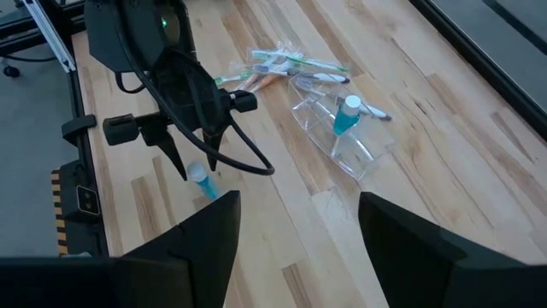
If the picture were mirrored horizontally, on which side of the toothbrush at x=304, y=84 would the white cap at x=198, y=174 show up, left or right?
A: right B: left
A
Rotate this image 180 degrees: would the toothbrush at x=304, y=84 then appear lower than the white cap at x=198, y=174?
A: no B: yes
B
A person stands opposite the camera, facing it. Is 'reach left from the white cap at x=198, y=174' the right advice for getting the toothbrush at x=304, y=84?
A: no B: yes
B
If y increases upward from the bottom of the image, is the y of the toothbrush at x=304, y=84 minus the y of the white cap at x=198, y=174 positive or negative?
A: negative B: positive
B
